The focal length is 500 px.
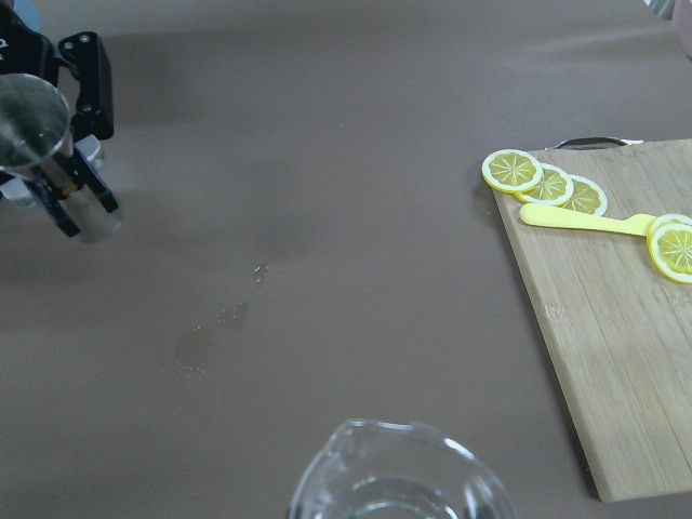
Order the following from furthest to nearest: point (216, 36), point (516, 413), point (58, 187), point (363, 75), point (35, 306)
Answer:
point (216, 36) > point (363, 75) > point (35, 306) > point (516, 413) > point (58, 187)

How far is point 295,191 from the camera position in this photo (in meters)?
0.51

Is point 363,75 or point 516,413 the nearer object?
point 516,413

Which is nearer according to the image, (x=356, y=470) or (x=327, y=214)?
(x=356, y=470)

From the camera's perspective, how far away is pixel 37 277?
0.46 m

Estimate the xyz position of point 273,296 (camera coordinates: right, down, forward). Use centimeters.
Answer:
(-6.6, 3.5, 44.5)

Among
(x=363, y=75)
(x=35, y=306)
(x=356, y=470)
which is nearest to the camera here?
(x=356, y=470)

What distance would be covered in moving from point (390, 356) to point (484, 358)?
0.08 metres

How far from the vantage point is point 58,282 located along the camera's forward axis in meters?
0.45

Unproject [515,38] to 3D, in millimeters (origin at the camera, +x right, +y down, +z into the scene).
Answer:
(223, -292, 663)

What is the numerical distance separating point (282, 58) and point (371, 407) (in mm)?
457

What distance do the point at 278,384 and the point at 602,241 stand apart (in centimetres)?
31.7

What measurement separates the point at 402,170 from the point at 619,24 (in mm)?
415

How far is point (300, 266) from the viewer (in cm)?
46.3

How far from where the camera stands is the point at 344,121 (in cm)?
57.2

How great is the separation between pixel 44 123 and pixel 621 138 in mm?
545

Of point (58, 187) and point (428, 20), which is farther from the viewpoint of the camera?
point (428, 20)

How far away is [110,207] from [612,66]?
0.62 m

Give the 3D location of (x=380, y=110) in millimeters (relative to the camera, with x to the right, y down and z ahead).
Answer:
(38, -172, 583)

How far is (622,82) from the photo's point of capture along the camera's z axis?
61.2 centimetres

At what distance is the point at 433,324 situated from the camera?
1.413 ft

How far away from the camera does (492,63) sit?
63.3cm

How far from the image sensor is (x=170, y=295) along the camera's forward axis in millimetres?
445
